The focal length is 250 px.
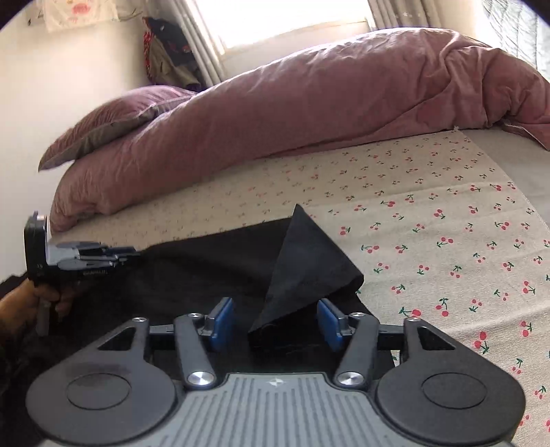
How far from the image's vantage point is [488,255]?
0.167 meters

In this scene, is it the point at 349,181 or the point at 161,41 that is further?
the point at 161,41

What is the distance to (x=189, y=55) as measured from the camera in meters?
1.625

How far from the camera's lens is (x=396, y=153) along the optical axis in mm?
347

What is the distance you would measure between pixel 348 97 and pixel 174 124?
332 millimetres

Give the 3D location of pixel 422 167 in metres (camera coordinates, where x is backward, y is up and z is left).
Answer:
(-0.294, 0.104, -0.195)

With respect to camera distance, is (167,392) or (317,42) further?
(317,42)

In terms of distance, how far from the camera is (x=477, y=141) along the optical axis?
0.299 metres

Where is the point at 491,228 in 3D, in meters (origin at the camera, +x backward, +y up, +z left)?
(-0.183, 0.015, -0.206)

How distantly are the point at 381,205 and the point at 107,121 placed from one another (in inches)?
25.99

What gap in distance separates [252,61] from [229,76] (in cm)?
25.0

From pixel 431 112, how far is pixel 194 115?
17.02 inches

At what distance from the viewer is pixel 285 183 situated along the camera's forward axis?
0.383m

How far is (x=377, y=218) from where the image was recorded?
25.4cm

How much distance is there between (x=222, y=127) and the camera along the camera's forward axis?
428mm

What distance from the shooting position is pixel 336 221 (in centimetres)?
27.3

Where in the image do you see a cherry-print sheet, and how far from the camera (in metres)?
(429,213), 0.230 metres

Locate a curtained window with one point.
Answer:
(292, 17)

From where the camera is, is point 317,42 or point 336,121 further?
point 317,42
